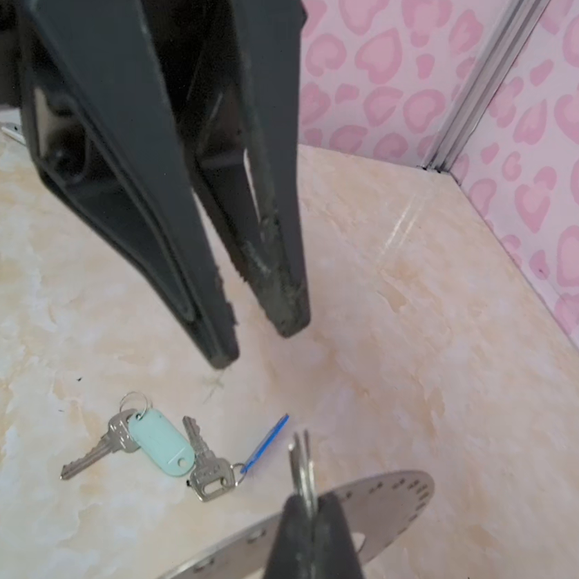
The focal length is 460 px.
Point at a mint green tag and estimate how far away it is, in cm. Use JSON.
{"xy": [163, 443], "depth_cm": 29.2}
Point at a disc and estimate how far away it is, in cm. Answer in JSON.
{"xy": [393, 489], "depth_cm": 14.8}
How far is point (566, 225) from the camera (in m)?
0.592
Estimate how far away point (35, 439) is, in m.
0.270
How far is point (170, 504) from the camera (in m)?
0.271
